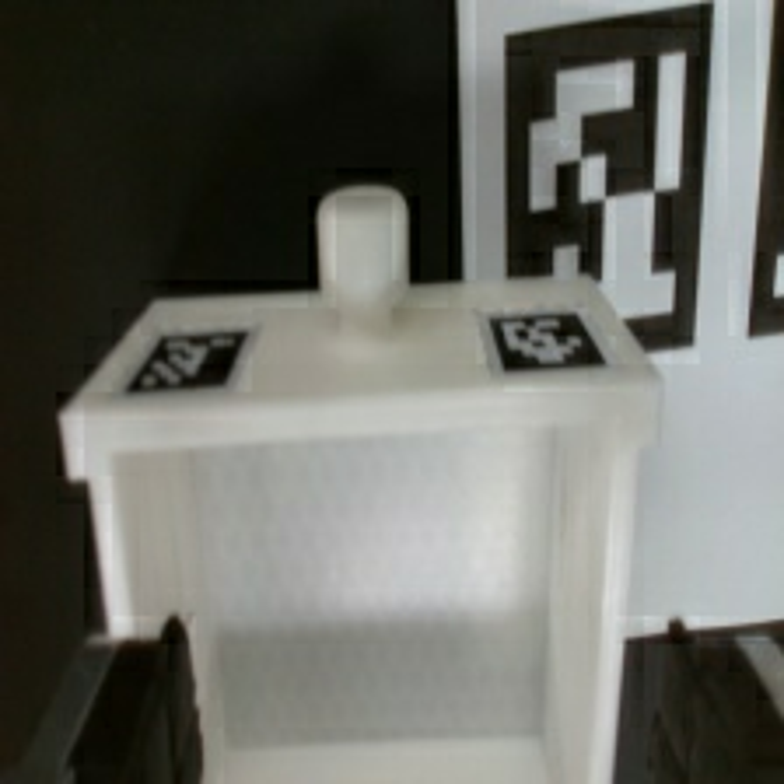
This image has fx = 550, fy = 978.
true width of the rounded white knob - 0.018m
